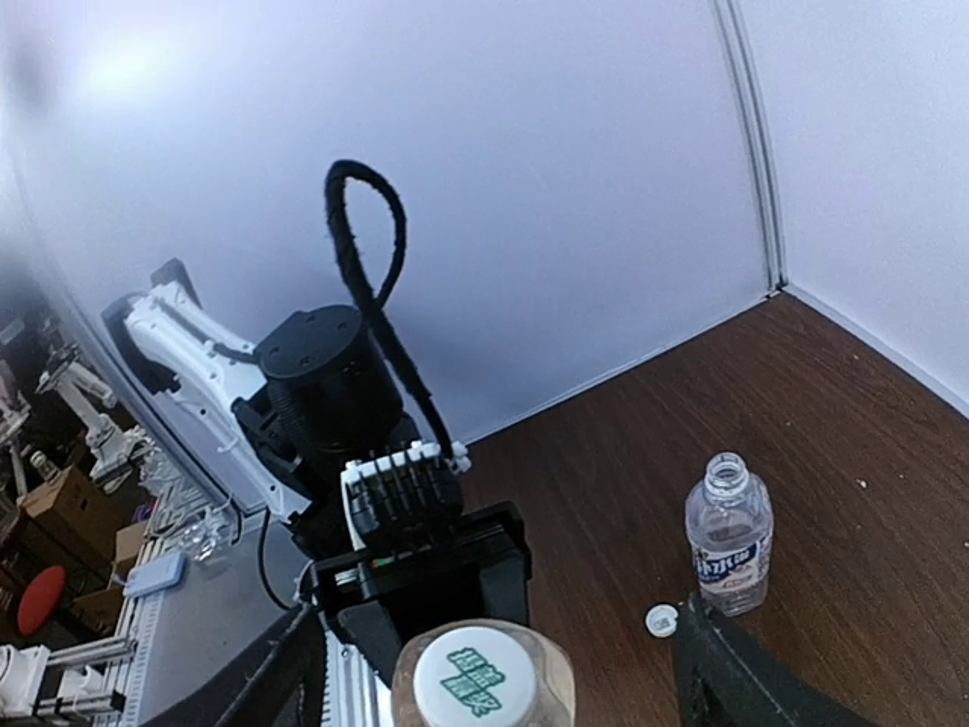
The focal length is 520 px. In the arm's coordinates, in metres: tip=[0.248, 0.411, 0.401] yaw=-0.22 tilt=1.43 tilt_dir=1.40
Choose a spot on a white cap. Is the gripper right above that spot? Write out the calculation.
White cap: at (476, 677)
Spot straight below the gripper: (529, 669)
Error right in the image ≈ -0.012 m
Error up in the image ≈ -0.002 m
Image right, in the arm's axes = (cos(yaw), sin(yaw)) = (cos(-0.22), sin(-0.22)) = (0.976, -0.218)
Image up, in the arm's axes = (-sin(yaw), cos(yaw)) = (0.218, 0.976)
Move = error right × image right + error up × image up = -0.012 × (0.976, -0.218) + (-0.002) × (0.218, 0.976) = (-0.012, 0.001) m
Goal = tip + move = (0.248, 0.411) + (-0.012, 0.001) = (0.236, 0.412) m
Length of the move = √((-0.012)² + 0.001²) = 0.012 m
Lined up (within 0.02 m)? 0.012 < 0.02, so yes
